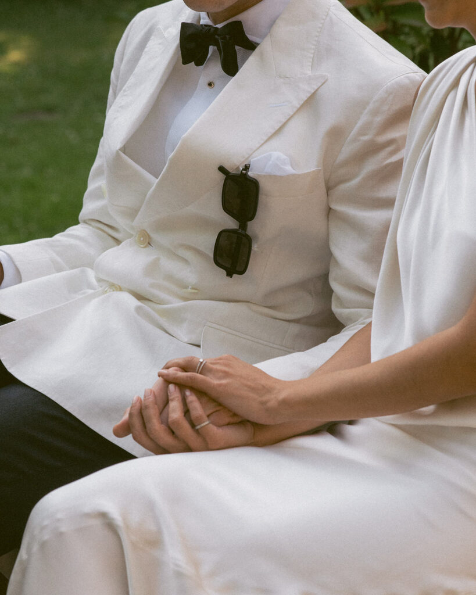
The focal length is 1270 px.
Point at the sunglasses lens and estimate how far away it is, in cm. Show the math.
Location: (232, 251)
Endpoints: (231, 229), (233, 274)
Size in pixels = √((233 - 231)² + (274 - 229)²) = 45 px
True size ≈ 5.7 cm
Distance from the camera = focal length × true size / size in pixels = 1270 × 5.7 / 45 = 160.9 cm
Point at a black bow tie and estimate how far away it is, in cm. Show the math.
Location: (216, 38)
Endpoints: (180, 42), (256, 46)
Size in pixels = √((256 - 180)² + (46 - 42)²) = 76 px
True size ≈ 9.9 cm
Distance from the camera = focal length × true size / size in pixels = 1270 × 9.9 / 76 = 165.4 cm
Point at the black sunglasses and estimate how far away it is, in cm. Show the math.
Location: (240, 212)
Endpoints: (231, 276), (247, 163)
Size in pixels = √((247 - 231)² + (276 - 163)²) = 114 px
True size ≈ 14.3 cm
Distance from the camera = focal length × true size / size in pixels = 1270 × 14.3 / 114 = 159.3 cm
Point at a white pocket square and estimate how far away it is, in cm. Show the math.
Location: (271, 164)
Endpoints: (250, 164), (292, 166)
Size in pixels = √((292 - 250)² + (166 - 164)²) = 42 px
True size ≈ 5.1 cm
Distance from the camera = focal length × true size / size in pixels = 1270 × 5.1 / 42 = 154.2 cm
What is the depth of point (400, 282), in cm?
144.1
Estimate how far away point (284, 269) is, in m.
1.61
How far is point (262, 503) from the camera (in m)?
1.33
